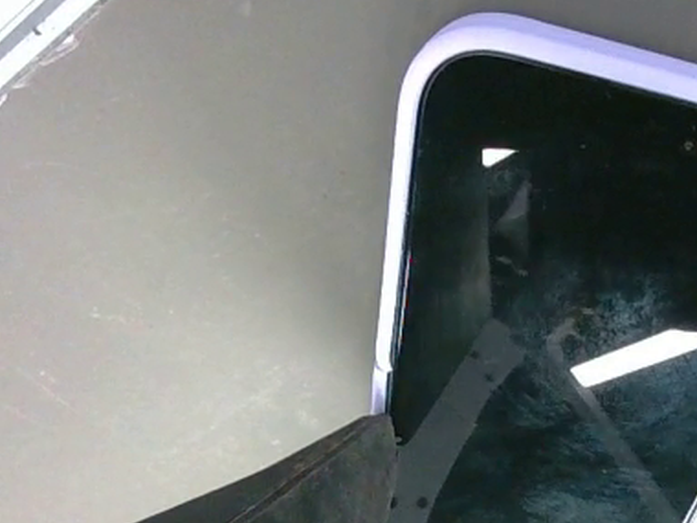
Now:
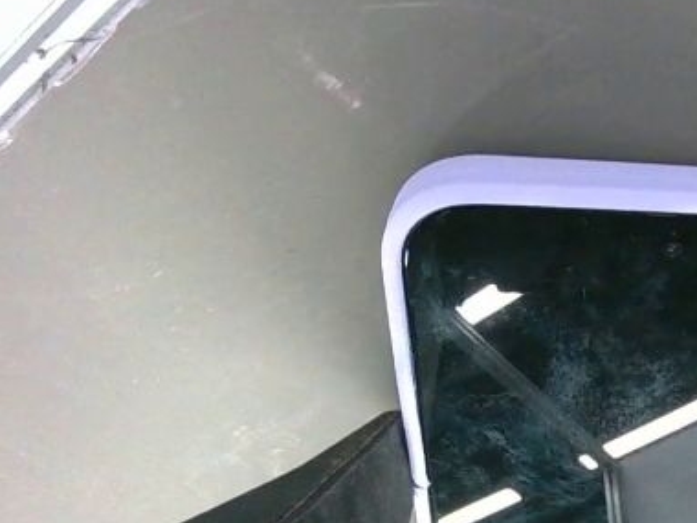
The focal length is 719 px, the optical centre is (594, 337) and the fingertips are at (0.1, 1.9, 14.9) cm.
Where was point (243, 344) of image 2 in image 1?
[286, 273]
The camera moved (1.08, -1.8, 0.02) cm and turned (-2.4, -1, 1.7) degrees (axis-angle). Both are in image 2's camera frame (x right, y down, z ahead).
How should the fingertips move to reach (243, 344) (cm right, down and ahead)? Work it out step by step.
Match in image 1: (286, 273)
Lens distortion: small
Corrected for the turn = (286, 273) rotated by (2.4, 1, -1.7) degrees = (297, 252)
Parallax in y = 252 - 344 = -92 px
Pixels from centre = 252 - 337 = -85 px
Depth = (focal length * move down - pixels from centre * move ahead) / parallax = (719 * (-1.8) - (-85) * 0.02) / (-92) = (-1294.2 - (-1.7)) / (-92) = -1292.5 / (-92) = 14.0 cm
Right of the camera = (x - centre x) * depth / focal length = (243 - 594) * 14.0 / 719 = -6.8 cm
Down from the camera = (y - centre y) * depth / focal length = (344 - 337) * 14.0 / 719 = 0.1 cm
Offset = (right, down, depth) - fingertips = (-6.8, 0.1, 14.0) - (0.1, 1.9, 14.9) = (-6.9, -1.8, -0.9) cm
Between the fingers? no
